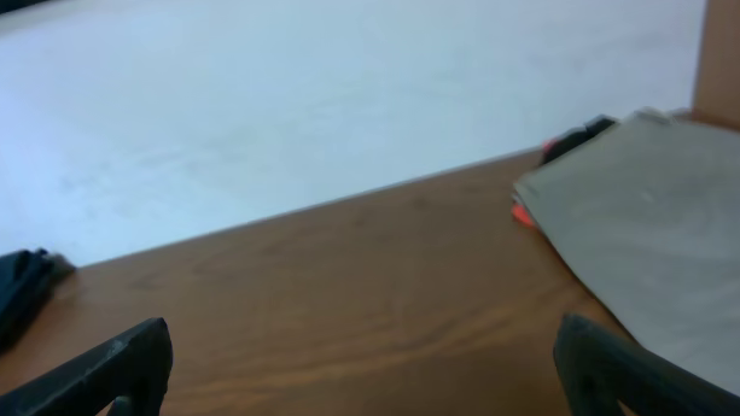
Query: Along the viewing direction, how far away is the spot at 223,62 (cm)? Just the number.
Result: 50.9
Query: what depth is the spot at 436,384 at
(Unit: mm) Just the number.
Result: 309
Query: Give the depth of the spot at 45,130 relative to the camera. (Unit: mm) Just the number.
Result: 529
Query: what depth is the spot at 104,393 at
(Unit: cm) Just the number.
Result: 7.2
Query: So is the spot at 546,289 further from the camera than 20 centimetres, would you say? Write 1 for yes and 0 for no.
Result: 1
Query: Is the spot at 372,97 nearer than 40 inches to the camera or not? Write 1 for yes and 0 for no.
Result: 1
